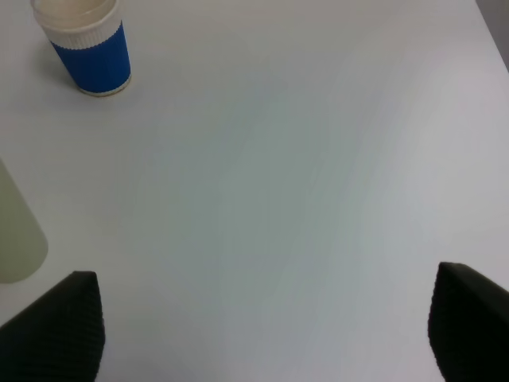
- After spinning the image half a turn, is the blue cup at (87, 46) on the left-hand side?
- No.
- If you push the pale green cup at (16, 231) sideways from its left side, as seen from the camera, does it move toward the gripper or away from the gripper?
- Toward the gripper.
- Would it be wrong to say the pale green cup at (16, 231) is in the right half of the picture?
- Yes.
